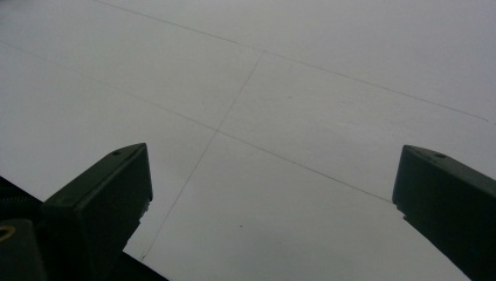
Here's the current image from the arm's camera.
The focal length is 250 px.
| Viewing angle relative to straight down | 25° |
